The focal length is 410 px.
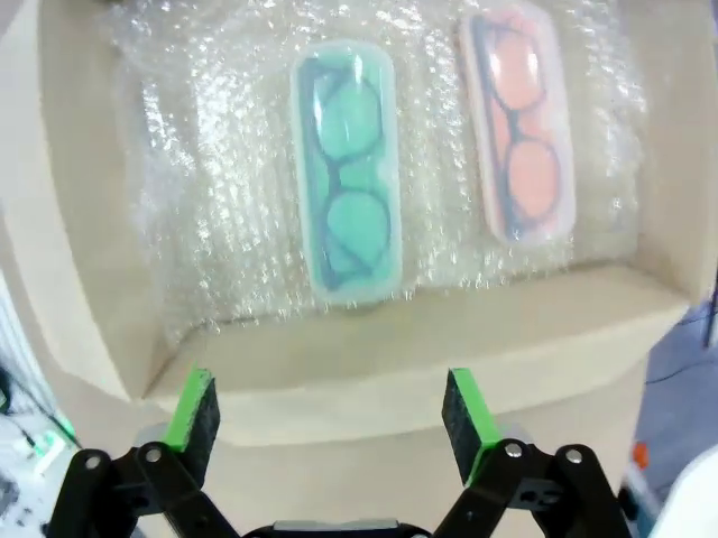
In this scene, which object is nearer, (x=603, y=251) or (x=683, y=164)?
(x=683, y=164)

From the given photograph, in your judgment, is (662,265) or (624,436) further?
(624,436)

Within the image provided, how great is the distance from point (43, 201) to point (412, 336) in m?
0.225

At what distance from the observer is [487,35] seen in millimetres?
209

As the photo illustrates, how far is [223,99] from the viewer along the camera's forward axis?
237 millimetres

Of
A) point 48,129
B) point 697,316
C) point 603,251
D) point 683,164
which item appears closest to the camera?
point 48,129

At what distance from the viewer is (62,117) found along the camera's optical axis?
0.157 m

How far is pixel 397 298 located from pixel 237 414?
133mm

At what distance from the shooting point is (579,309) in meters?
0.227

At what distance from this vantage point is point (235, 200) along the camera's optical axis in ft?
0.852

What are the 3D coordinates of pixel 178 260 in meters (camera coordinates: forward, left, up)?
(0.261, 0.125, 0.011)

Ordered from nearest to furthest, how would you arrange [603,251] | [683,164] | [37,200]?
[37,200], [683,164], [603,251]

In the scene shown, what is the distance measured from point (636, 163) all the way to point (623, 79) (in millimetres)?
62

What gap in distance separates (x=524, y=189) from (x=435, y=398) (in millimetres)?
142

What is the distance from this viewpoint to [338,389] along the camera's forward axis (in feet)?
0.697

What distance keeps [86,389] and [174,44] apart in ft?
1.047

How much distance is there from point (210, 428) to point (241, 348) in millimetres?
137

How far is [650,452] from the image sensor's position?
1.604 meters

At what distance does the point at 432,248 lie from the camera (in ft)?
0.902

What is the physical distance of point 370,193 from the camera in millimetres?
246

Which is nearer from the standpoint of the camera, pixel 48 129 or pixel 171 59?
pixel 48 129

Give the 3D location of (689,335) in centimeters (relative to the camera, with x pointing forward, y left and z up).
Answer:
(136.3, -146.4, -26.1)

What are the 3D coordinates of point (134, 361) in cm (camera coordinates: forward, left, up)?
(20.8, 13.2, -4.9)
